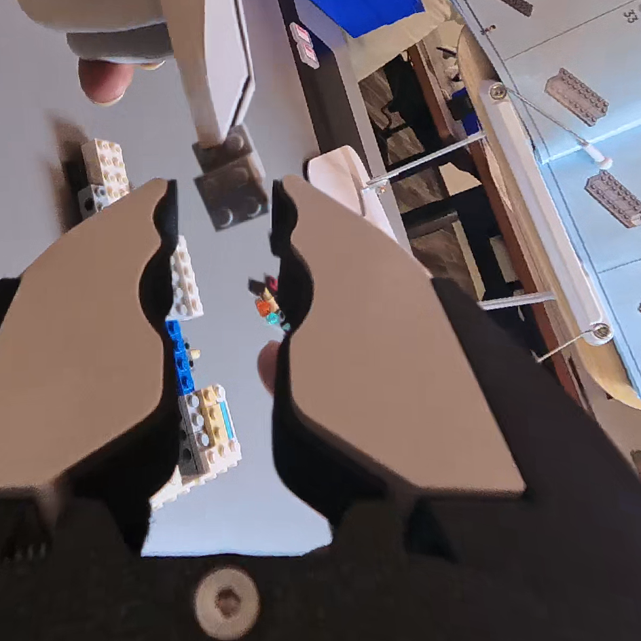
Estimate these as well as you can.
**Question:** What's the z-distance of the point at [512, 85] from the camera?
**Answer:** Approximately 0.413 m.

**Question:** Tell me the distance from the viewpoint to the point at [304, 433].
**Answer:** Approximately 0.074 m.

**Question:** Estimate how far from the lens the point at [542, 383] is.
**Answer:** Approximately 0.085 m.

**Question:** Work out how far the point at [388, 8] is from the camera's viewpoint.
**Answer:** Approximately 0.692 m.

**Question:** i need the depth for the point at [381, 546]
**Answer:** Approximately 0.064 m.

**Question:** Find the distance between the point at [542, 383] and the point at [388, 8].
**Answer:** Approximately 0.746 m.

